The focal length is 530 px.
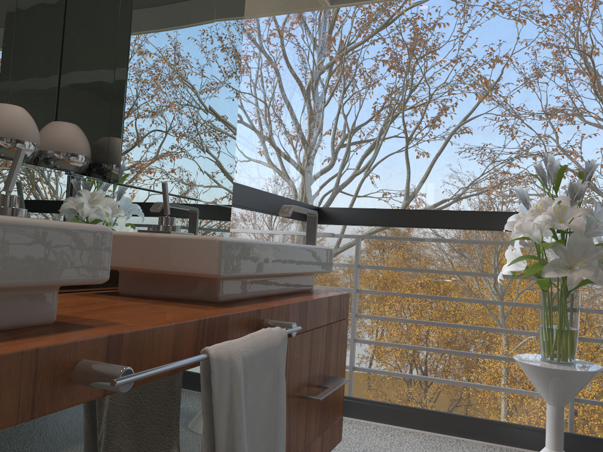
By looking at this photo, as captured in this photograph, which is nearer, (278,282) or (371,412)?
(278,282)

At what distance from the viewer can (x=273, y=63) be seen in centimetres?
1098

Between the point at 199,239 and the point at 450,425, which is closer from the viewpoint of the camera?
the point at 199,239

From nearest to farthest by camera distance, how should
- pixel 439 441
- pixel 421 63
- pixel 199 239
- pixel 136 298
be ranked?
1. pixel 199 239
2. pixel 136 298
3. pixel 439 441
4. pixel 421 63

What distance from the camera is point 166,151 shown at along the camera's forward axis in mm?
1543

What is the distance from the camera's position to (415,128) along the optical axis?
14167 millimetres

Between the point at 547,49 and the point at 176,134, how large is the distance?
395 centimetres

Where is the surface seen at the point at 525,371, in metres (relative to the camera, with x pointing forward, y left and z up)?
(1.98, -0.84, -0.54)

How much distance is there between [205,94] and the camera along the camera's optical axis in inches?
67.7

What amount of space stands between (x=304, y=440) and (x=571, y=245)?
3.82 feet

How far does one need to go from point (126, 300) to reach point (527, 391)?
5.47 meters

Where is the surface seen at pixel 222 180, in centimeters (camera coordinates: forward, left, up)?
(188, 28, 16)

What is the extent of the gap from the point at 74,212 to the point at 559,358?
5.61 feet

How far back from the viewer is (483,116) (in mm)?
4611

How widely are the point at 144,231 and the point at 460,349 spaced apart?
54092mm

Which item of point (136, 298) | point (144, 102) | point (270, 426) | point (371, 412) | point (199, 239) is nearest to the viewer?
point (270, 426)

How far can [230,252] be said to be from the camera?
3.72 ft

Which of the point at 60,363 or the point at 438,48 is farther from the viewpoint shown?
the point at 438,48

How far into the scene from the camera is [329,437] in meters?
1.61

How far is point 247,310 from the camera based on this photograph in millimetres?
1086

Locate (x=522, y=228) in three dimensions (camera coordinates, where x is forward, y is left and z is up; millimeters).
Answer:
(2037, -848, -11)

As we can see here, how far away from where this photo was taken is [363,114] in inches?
209
